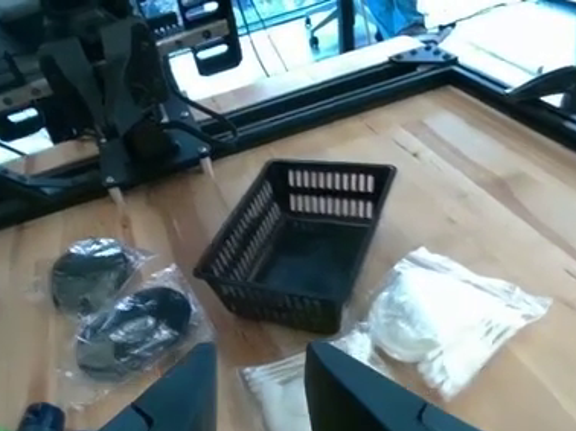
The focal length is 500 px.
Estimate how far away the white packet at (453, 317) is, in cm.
31.7
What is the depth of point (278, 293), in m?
0.327
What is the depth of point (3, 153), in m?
0.673
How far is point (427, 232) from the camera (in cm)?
40.7
